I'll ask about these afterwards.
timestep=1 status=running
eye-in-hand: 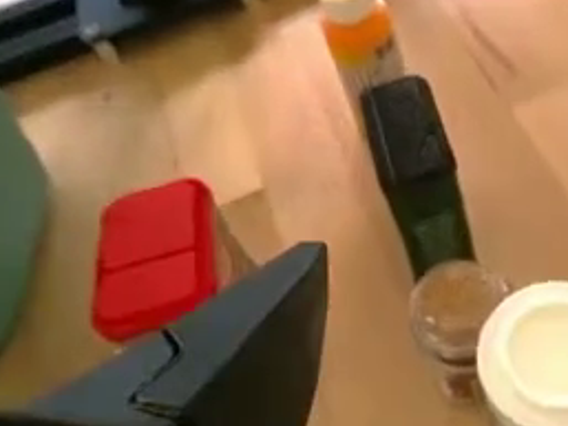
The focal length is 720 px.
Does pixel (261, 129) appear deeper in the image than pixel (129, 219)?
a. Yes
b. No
a
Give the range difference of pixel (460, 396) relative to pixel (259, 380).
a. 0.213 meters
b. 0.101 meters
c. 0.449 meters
a
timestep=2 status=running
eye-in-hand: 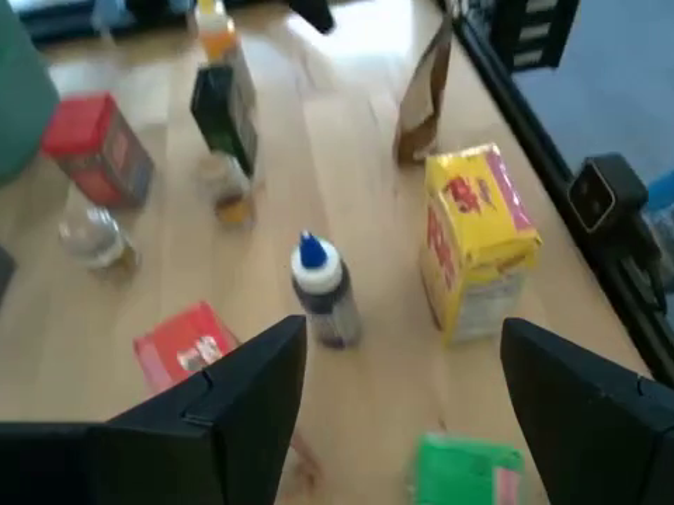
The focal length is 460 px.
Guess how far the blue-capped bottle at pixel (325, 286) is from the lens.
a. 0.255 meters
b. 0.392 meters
a
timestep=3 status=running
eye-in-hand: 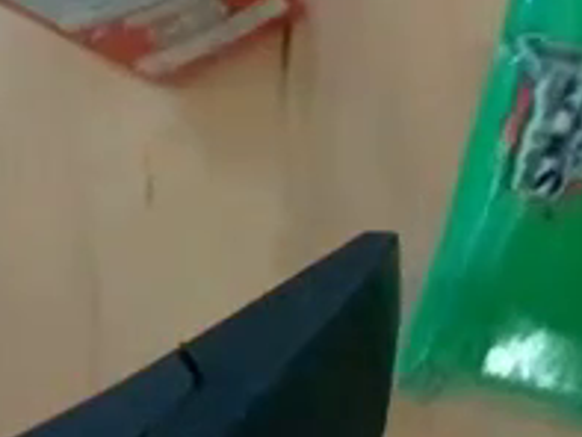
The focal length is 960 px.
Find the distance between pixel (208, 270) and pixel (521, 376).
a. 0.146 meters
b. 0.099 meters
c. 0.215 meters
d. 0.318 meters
a
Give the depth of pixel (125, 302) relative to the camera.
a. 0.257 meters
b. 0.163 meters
a
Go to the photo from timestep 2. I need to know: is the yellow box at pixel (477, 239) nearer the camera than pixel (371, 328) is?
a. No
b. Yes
b
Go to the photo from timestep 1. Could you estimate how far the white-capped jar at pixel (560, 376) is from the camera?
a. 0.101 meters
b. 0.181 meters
b
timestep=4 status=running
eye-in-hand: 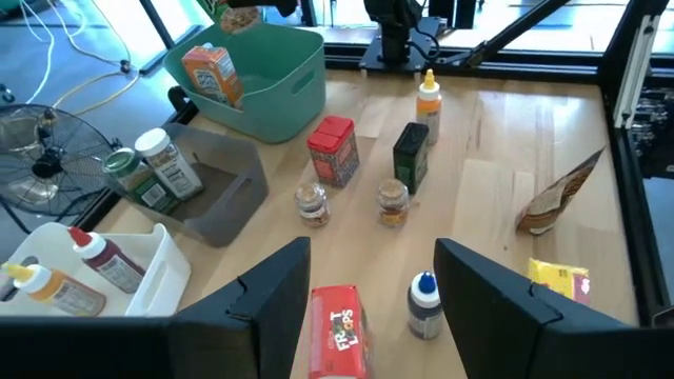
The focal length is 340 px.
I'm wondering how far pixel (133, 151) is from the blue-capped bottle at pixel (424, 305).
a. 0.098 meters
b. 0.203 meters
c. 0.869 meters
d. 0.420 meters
d
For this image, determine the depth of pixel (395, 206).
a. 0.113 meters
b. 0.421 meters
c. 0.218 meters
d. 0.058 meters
b
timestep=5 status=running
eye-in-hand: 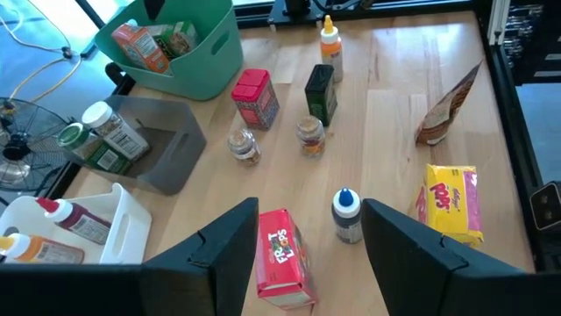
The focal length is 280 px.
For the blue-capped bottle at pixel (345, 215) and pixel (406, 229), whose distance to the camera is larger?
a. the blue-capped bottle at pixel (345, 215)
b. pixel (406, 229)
a
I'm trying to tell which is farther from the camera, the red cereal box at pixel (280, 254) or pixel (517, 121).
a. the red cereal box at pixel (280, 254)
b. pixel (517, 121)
b
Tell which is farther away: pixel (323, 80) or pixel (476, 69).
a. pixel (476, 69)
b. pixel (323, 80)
b
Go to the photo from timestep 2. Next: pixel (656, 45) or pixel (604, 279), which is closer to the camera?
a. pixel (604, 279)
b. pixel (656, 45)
a
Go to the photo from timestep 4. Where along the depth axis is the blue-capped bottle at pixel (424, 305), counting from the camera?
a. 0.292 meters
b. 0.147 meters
a
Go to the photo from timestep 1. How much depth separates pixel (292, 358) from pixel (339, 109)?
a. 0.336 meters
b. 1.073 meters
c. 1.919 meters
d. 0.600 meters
a
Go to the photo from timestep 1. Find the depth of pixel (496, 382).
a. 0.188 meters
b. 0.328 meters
a
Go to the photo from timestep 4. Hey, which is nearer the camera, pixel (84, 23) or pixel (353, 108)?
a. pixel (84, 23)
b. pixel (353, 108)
b
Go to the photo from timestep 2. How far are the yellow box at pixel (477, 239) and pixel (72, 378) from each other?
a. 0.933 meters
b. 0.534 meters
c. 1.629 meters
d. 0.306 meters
d
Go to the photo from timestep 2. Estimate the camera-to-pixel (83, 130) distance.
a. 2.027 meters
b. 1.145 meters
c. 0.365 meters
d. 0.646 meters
c
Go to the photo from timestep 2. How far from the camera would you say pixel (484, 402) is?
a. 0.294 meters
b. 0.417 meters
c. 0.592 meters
a
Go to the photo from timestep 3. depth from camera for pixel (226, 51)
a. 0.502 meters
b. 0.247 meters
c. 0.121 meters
b
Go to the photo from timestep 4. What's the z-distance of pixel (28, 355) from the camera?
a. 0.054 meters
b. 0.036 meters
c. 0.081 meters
b
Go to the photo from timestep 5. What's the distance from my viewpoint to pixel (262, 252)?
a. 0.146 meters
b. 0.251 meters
b
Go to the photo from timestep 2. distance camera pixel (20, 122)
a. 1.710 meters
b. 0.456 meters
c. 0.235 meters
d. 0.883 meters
b
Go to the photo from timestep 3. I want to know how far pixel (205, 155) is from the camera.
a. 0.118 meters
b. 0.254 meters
b
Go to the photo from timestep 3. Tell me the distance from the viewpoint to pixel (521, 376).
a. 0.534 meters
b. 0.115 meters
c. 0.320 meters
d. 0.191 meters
b
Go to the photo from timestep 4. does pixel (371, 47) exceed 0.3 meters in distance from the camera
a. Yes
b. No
a
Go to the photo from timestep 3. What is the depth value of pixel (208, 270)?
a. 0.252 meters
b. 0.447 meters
a
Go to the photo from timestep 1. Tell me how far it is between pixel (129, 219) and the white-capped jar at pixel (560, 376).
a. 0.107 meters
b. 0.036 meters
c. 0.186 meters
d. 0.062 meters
c
